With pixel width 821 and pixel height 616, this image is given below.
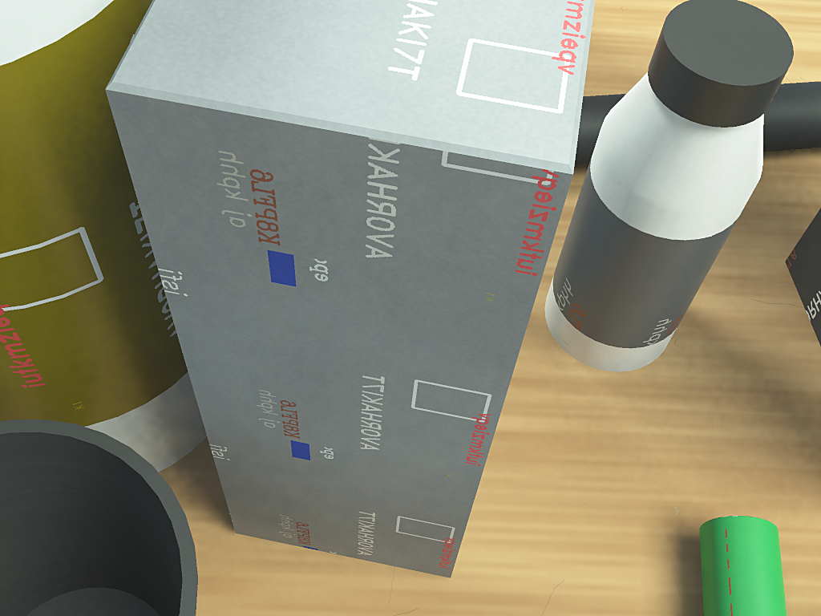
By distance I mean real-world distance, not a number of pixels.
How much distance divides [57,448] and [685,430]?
185 mm

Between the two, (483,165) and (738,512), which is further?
(738,512)

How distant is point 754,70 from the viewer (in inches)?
8.19

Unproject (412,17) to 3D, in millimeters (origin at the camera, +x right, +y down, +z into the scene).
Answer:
(0, -41, 132)

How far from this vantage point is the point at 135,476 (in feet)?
0.638

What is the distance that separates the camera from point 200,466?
27.4cm

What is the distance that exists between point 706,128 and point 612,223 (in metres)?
0.039

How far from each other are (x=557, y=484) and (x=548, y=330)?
0.178 ft

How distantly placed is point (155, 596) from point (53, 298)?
0.090m

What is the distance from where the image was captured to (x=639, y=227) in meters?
0.242

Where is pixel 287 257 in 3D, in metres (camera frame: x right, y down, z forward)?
(-0.019, -0.008, 0.146)

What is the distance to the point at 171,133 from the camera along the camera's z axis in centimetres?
12.7

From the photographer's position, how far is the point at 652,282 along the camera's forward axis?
0.258m

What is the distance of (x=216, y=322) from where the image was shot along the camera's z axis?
16.7 cm

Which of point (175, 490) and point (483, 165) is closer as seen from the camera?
point (483, 165)

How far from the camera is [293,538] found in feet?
0.844

